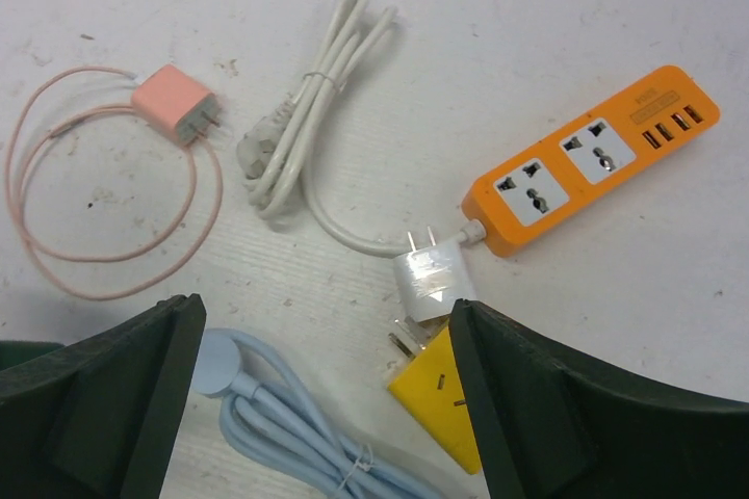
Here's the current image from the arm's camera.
(1) Looking down the gripper's axis, how far ahead of the tips is the power strip @ column 656, row 114? Answer in mm. Reply in plain English.
Solution: Something like 158 mm.
(2) How far left or right of the fingertips is the power strip @ column 656, row 114? Answer in mm. Reply in plain English.
Solution: 203 mm to the right, roughly.
